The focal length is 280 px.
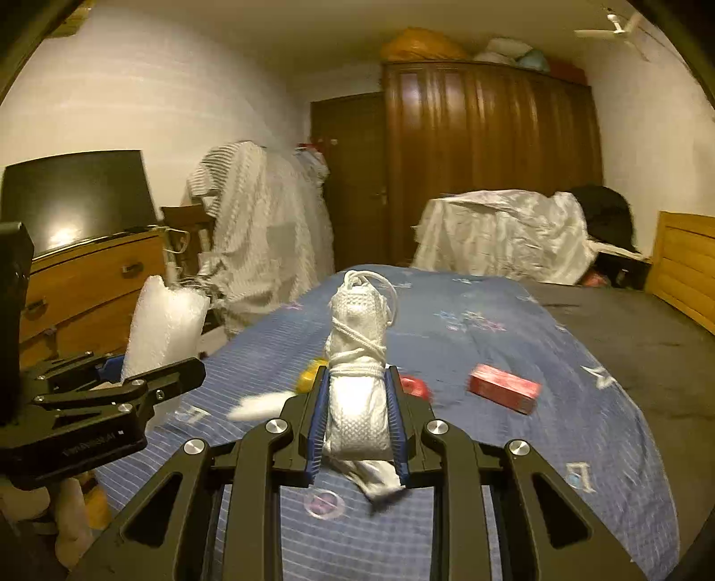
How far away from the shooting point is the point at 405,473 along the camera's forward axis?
0.212 feet

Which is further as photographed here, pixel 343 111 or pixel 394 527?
pixel 343 111

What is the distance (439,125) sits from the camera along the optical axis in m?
1.725

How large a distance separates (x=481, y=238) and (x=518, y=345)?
104.2cm

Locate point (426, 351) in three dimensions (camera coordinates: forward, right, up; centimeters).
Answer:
(57.9, 15.0, -9.9)

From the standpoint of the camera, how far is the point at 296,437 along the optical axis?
0.077 meters

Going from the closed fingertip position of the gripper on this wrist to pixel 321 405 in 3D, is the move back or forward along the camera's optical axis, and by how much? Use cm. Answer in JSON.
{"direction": "back", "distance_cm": 3.6}

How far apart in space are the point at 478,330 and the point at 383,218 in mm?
2096

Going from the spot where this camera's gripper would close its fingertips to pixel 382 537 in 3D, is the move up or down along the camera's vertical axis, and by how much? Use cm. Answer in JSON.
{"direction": "down", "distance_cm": 19.4}

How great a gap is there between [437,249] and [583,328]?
3.227 ft

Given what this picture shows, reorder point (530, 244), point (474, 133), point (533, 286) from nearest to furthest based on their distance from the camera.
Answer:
point (533, 286), point (530, 244), point (474, 133)

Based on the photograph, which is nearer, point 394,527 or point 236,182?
point 394,527

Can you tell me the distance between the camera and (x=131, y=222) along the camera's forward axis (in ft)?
2.858

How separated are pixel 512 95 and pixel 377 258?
2042 mm

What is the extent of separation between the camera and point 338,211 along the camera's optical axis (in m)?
2.646

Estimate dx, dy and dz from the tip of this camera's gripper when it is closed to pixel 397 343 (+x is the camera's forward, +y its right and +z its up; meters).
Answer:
(0.493, 0.090, -0.048)

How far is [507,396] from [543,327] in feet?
1.378

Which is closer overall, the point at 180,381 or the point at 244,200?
the point at 180,381

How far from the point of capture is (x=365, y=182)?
2.495 meters

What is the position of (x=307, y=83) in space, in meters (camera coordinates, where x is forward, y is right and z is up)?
(2.227, -0.538, 2.425)

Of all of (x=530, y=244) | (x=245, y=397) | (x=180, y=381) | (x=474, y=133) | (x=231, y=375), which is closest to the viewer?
(x=180, y=381)

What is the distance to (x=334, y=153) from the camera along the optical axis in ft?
8.123

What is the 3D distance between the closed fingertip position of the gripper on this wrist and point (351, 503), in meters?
0.211

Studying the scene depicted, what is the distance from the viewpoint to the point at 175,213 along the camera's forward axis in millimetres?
1187

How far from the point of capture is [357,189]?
8.321 feet

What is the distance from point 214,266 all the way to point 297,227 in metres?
0.716

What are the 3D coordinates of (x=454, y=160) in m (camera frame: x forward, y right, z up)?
(1.783, 0.736, 1.107)
